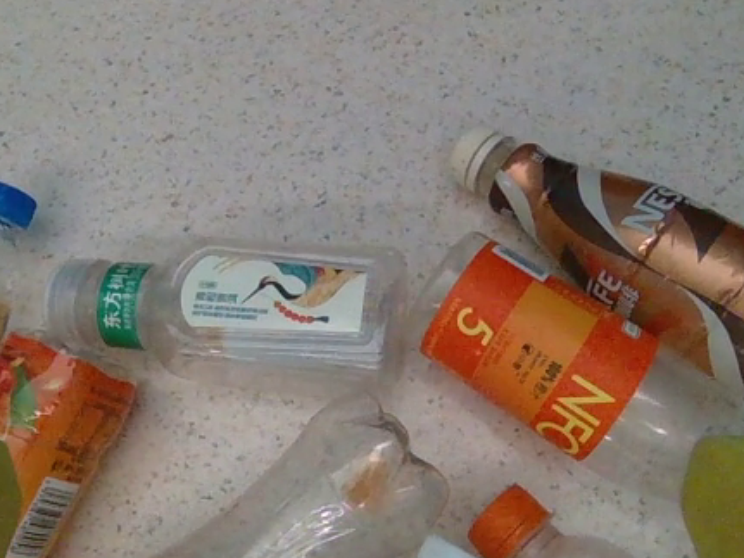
Which way does the orange-label bottle at [542, 361] slide in the picture if it's pulled toward the crane-label bottle at [249, 304], left or right?
left
Dragging the mouse pointer from the orange-label bottle at [542, 361] to the crane-label bottle at [249, 304] in this image, which way would it move, right or left?
left
When the orange juice bottle at [42, 465] is spotted before the brown coffee bottle at [646, 249] during a straight side-to-side glance across the photo, toward which side, left or right, is the glance moving?
right
From the camera's angle, does the orange juice bottle at [42, 465] head right if it's pushed away from the brown coffee bottle at [646, 249]?
no
